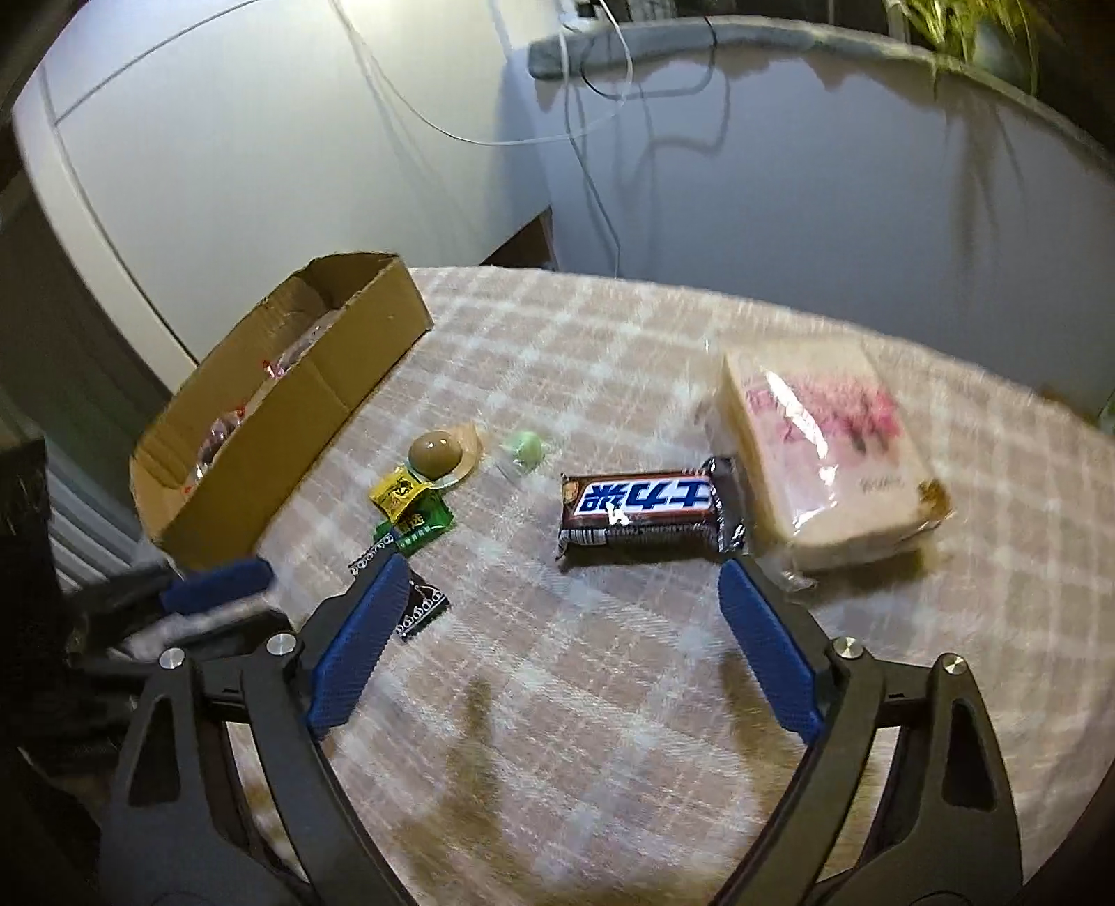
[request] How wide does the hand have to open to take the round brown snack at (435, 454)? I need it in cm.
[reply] Approximately 2.6 cm.
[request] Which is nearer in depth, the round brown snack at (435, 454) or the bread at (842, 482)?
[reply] That would be the bread.
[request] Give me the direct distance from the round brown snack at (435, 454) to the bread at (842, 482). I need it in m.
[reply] Approximately 0.187 m.
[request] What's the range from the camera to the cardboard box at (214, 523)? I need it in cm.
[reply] 18.8 cm, roughly.
